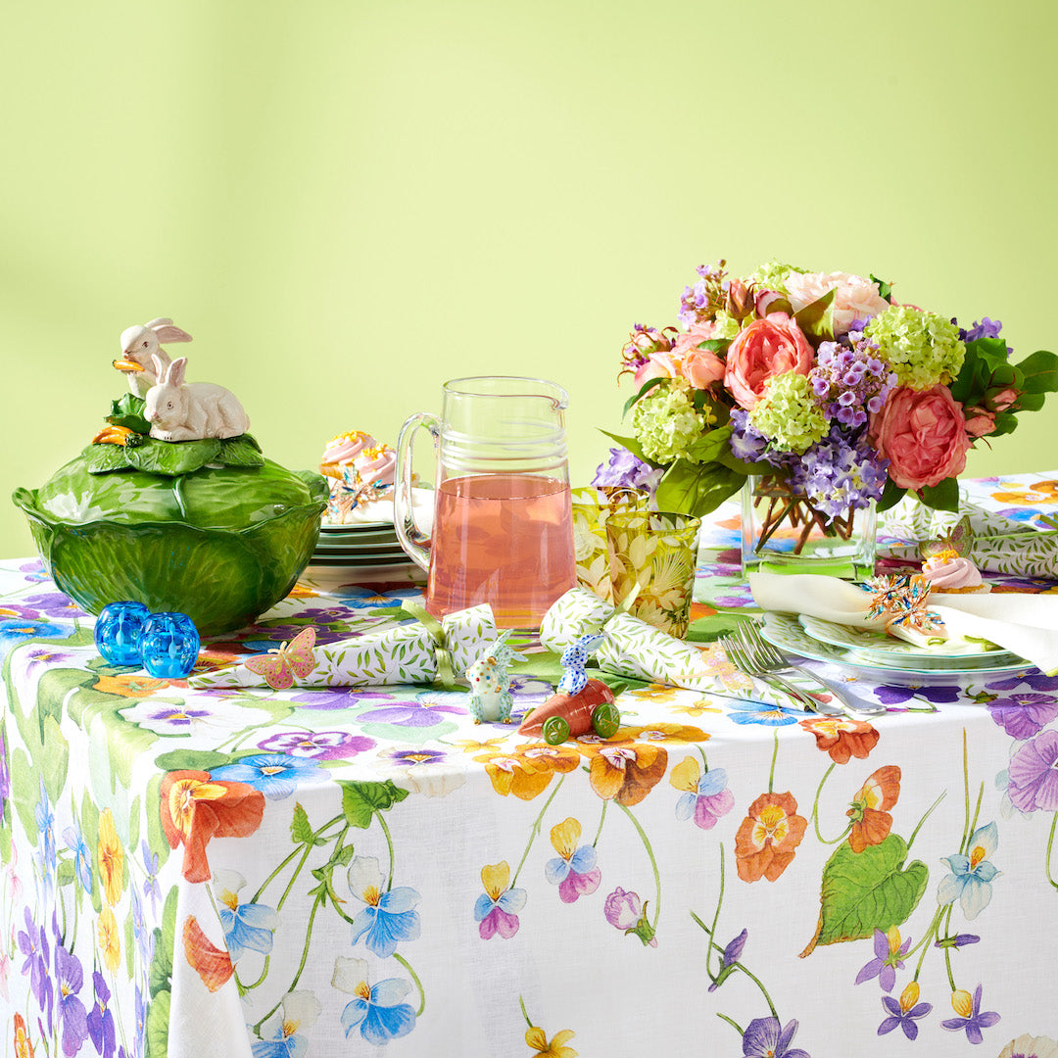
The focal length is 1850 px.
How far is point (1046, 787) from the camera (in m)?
1.514
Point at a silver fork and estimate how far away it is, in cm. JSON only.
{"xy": [782, 668], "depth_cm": 158.6}
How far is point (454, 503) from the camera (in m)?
1.683
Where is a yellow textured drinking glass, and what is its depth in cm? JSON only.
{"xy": [653, 566], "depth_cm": 168.9}
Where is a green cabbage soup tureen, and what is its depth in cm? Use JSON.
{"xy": [175, 502], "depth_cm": 161.8}
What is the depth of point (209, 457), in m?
1.655
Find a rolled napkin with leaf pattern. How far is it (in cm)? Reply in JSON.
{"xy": [367, 656], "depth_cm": 156.7}
